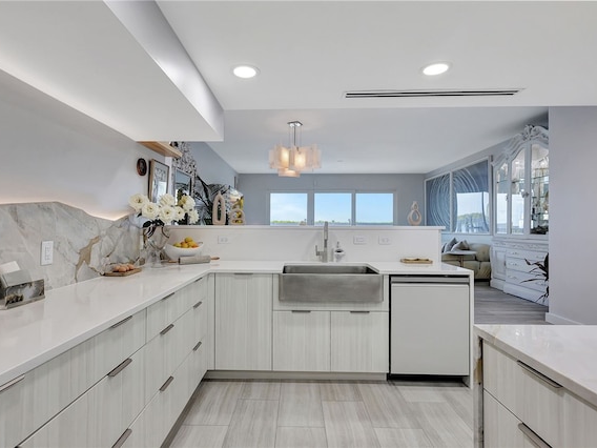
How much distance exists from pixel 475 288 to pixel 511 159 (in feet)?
7.64

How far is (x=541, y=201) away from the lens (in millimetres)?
4700

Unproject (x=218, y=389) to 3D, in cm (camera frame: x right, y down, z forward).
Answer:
(-59, 121, 223)

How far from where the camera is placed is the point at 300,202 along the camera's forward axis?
942 centimetres

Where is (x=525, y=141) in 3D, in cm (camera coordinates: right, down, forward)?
(353, -129, 497)

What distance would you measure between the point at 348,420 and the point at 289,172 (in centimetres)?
367

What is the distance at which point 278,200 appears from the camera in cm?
936

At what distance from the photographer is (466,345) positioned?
91.7 inches

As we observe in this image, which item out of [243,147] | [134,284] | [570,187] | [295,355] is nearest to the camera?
[134,284]

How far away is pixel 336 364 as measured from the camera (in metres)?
2.33

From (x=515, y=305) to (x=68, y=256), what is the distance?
17.7ft

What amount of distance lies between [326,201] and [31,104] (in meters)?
8.30

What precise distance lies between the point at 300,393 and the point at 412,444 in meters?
0.78

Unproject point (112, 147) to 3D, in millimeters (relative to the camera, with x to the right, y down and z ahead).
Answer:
(-1255, -515, 2034)

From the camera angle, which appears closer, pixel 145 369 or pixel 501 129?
pixel 145 369

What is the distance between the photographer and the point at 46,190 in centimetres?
148

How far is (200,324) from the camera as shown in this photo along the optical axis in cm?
209

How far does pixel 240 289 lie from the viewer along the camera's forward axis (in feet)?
7.64

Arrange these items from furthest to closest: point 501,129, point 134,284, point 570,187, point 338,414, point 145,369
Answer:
point 501,129 → point 570,187 → point 338,414 → point 134,284 → point 145,369

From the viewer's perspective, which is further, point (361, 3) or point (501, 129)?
point (501, 129)

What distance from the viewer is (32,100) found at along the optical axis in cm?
138

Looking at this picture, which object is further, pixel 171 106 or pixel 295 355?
pixel 295 355

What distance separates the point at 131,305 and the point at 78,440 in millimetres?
446
